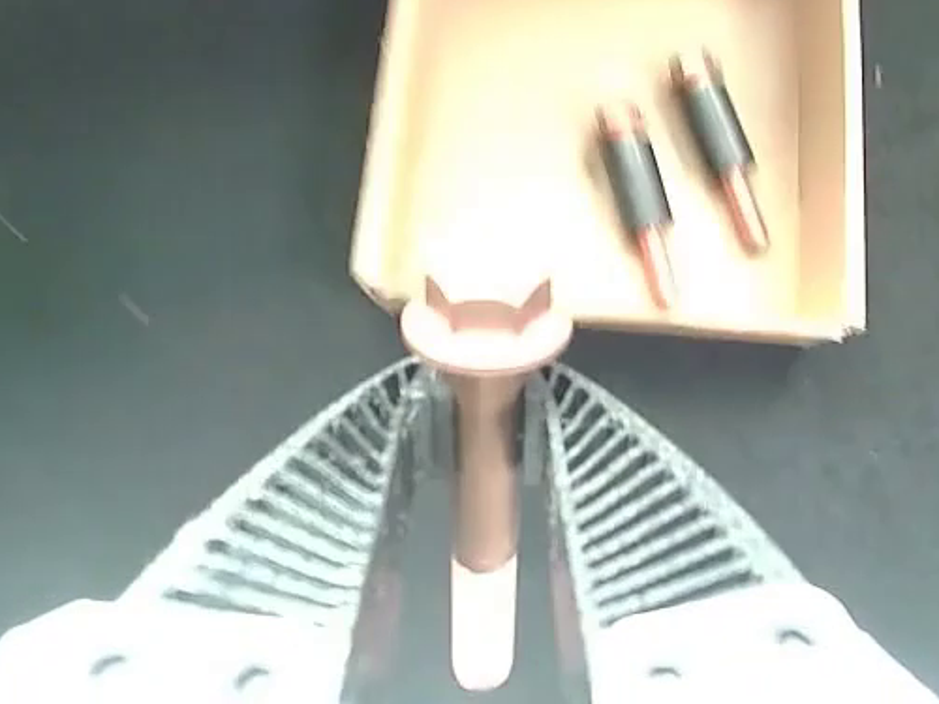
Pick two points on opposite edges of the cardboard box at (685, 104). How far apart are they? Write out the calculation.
Real size: about 16.1 cm
Edge pixels: (379, 77), (861, 120)
Size in pixels = sqrt((861 - 379)^2 + (120 - 77)^2) = 484 px
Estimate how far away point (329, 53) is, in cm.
32.0
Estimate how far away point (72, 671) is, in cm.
7.2
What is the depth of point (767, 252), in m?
0.301
